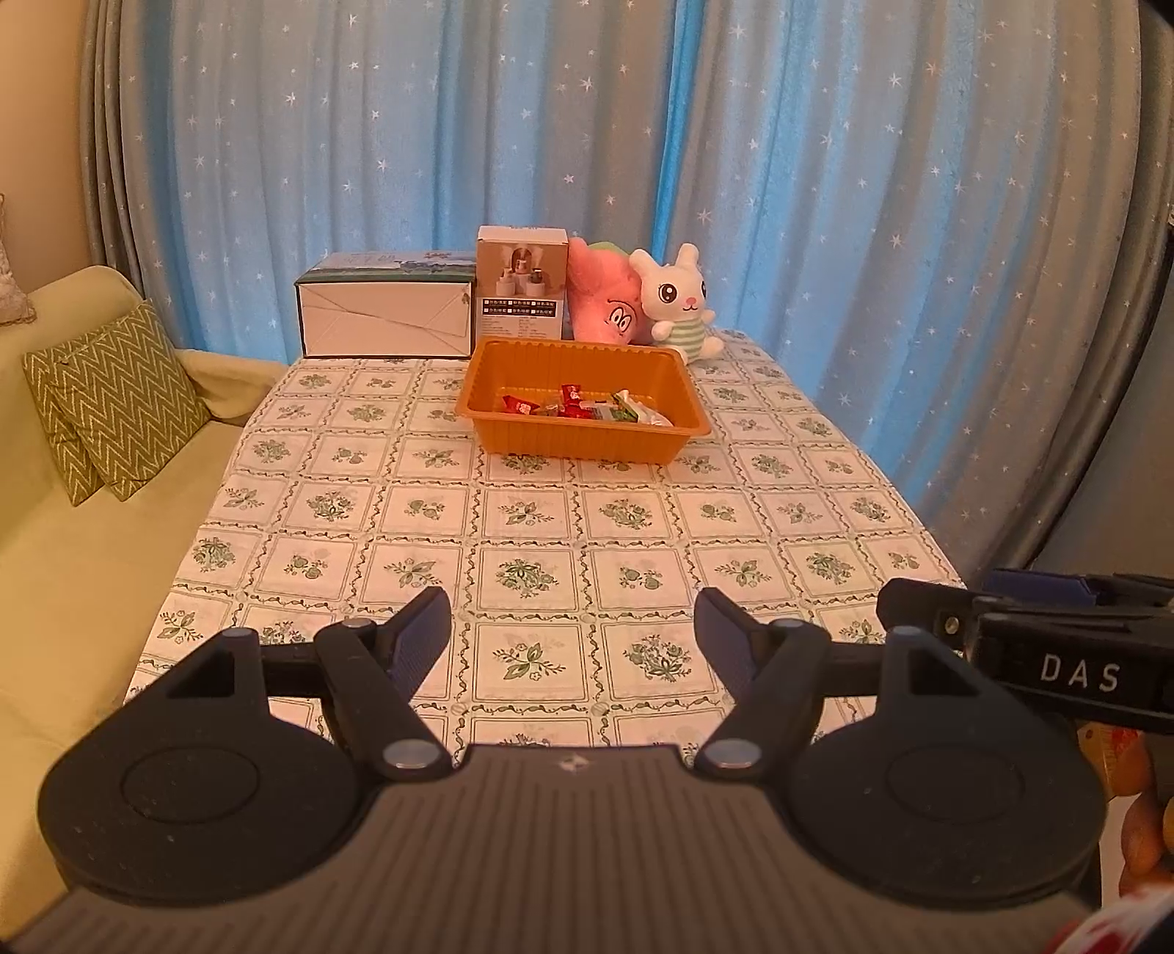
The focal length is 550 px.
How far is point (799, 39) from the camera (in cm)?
71.6
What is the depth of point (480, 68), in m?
0.85
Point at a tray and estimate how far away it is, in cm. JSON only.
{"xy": [527, 369], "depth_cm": 74.0}
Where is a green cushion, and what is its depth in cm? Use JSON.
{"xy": [128, 398], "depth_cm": 95.3}
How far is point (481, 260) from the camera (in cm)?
75.6
